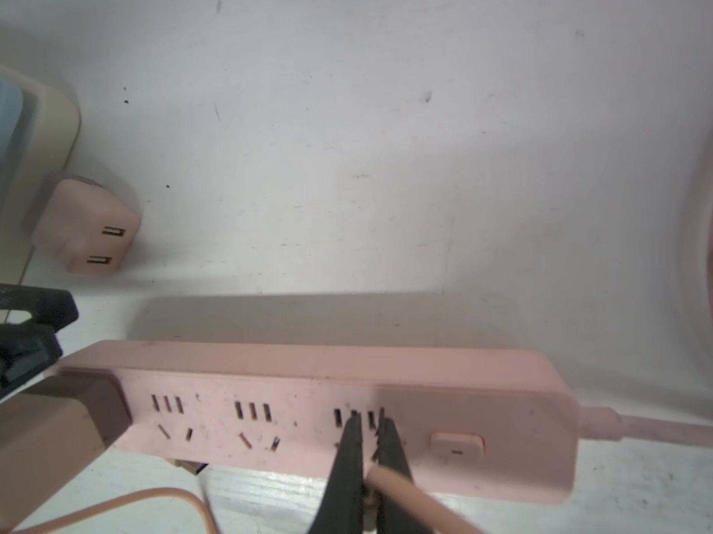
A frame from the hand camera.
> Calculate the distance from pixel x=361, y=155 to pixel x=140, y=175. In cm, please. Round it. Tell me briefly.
Approximately 14 centimeters.
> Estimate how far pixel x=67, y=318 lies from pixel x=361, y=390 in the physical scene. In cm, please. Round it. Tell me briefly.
Close to 16 centimeters.
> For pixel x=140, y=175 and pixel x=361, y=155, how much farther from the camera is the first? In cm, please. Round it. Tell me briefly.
4 centimeters farther.
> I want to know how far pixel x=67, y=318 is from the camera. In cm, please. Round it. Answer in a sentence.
It's 16 centimeters away.
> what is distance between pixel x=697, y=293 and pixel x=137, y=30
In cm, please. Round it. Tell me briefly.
Just about 33 centimeters.
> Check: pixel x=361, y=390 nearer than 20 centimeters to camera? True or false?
true
